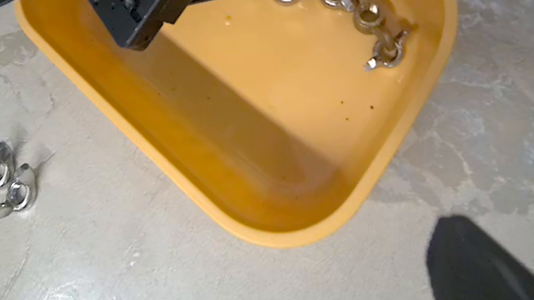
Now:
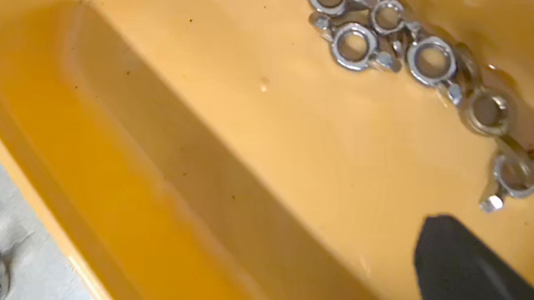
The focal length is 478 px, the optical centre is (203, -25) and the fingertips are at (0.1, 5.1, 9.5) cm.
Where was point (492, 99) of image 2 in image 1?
[371, 7]
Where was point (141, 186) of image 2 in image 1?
[151, 97]
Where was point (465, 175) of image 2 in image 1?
[357, 59]
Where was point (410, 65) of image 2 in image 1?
out of view
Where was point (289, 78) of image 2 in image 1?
[245, 14]
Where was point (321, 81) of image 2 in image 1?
[266, 13]
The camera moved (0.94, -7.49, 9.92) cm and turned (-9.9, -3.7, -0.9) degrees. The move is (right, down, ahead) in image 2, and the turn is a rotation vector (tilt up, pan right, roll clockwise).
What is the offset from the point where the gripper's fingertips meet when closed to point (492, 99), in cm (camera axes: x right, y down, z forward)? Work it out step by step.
Same point in image 1: (371, 7)
Lens distortion: small
With the camera's turn undone = (371, 7) rotated by (9.9, 3.7, 0.9) degrees = (407, -73)
Parallax in y = -73 - 99 = -172 px
Pixels from centre = -73 - (-25) = -48 px
Depth = (focal length * move down - pixels from centre * move ahead) / parallax = (478 * (-7.49) - (-48) * 9.92) / (-172) = (-3580.22 - (-476.16)) / (-172) = -3104.06 / (-172) = 18.0 cm
Right of the camera ≈ 10.9 cm
Down from the camera ≈ 4.4 cm
From the fingertips = (right, down, depth) - fingertips = (10.9, 4.4, 18.0) - (0.1, 5.1, 9.5) = (10.8, -0.7, 8.5) cm
Between the fingers? no
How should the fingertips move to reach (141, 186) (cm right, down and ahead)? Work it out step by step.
Same point in image 1: (151, 97)
Lens distortion: small
With the camera's turn undone = (151, 97) rotated by (9.9, 3.7, 0.9) degrees = (182, 11)
Parallax in y = 11 - 186 = -175 px
Pixels from centre = 11 - (-25) = 36 px
Depth = (focal length * move down - pixels from centre * move ahead) / parallax = (478 * (-7.49) - 36 * 9.92) / (-175) = (-3580.22 - 357.12) / (-175) = -3937.34 / (-175) = 22.5 cm
Right of the camera ≈ -2.9 cm
Down from the camera ≈ 9.3 cm
From the fingertips = (right, down, depth) - fingertips = (-2.9, 9.3, 22.5) - (0.1, 5.1, 9.5) = (-3.0, 4.2, 13.0) cm
Between the fingers? no
